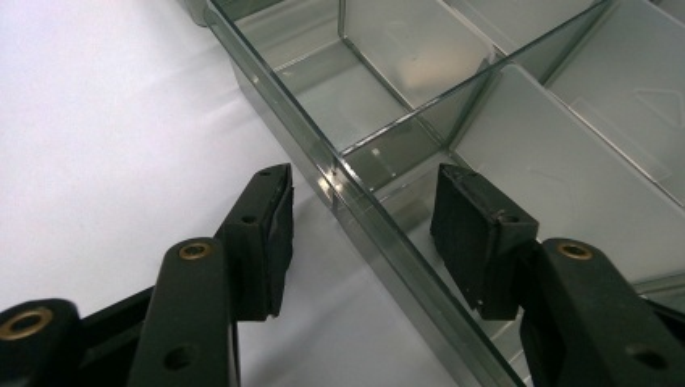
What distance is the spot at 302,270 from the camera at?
Around 0.104m.
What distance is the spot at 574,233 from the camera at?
Around 0.092m.
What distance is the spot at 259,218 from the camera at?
Around 0.064m.
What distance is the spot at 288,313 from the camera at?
Around 0.098m.
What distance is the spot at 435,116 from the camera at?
Around 0.088m.
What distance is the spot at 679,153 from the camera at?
Around 0.106m.
